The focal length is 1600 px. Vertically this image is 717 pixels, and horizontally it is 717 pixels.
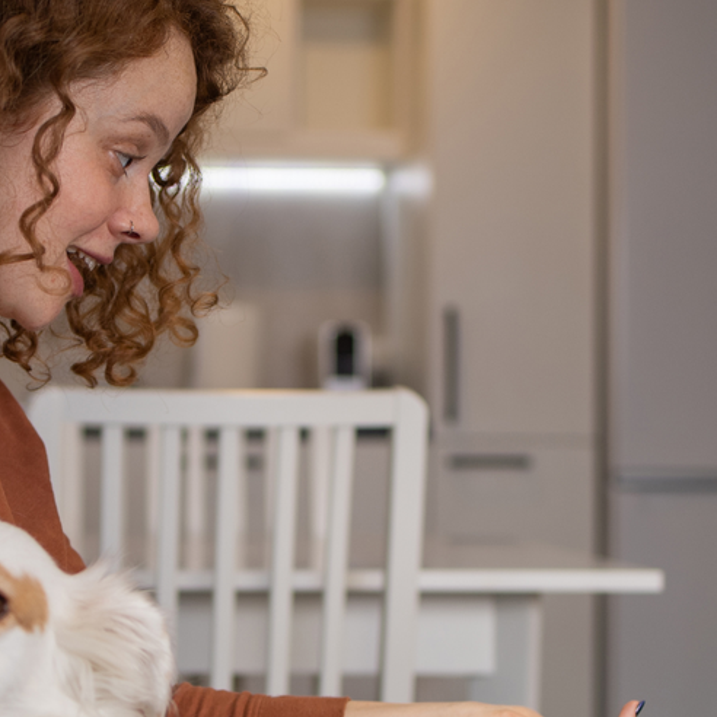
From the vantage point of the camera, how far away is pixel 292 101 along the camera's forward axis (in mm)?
3933

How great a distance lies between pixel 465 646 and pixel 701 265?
1.61 m

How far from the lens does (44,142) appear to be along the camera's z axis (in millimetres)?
1043

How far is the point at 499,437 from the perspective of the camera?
12.0ft

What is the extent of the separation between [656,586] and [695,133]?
1725 millimetres

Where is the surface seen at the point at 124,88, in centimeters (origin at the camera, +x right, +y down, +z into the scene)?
(-15, -17, 108)

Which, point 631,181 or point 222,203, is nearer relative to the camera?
point 631,181

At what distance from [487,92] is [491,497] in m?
0.92

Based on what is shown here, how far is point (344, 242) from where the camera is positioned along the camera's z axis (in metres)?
4.27

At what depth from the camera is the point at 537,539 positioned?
3622mm

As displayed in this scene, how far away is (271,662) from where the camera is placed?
2.01m

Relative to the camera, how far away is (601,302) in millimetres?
3710

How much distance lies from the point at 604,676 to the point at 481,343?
818mm

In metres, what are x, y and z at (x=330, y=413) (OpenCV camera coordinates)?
(-0.03, 0.07, 2.00)

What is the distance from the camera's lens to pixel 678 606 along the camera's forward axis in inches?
140

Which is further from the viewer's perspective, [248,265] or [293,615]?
[248,265]

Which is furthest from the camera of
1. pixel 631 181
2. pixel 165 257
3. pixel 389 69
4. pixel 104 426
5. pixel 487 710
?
pixel 389 69

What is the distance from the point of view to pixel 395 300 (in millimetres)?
4170

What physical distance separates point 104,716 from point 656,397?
284cm

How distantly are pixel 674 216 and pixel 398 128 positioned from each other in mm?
823

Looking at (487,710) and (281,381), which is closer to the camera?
(487,710)

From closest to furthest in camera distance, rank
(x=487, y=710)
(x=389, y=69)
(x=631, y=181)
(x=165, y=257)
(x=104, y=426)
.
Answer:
(x=487, y=710), (x=165, y=257), (x=104, y=426), (x=631, y=181), (x=389, y=69)

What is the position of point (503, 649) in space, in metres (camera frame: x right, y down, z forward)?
(0.21, 0.41, 2.26)
